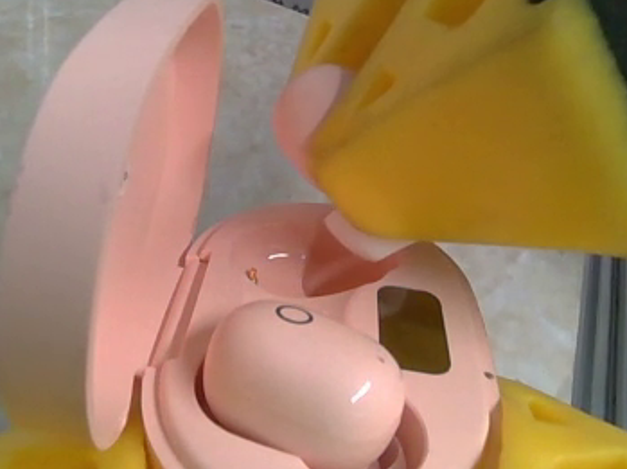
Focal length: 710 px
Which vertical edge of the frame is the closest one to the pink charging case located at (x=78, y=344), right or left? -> left
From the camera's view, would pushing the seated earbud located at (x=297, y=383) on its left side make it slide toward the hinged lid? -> no
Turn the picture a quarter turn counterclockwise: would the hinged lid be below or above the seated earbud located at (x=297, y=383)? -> below
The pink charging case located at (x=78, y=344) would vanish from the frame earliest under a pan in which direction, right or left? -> right
